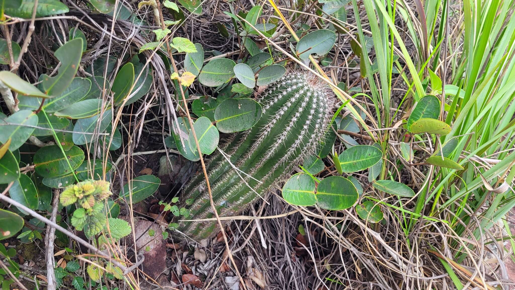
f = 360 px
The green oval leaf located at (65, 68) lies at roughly 18.1 in from the camera.
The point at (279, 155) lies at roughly 26.9 in from the camera.
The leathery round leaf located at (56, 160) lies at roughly 22.9 in from the camera.
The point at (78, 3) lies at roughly 25.1 in from the camera.
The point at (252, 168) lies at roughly 27.8 in from the camera.
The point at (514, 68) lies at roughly 28.4 in from the camera.
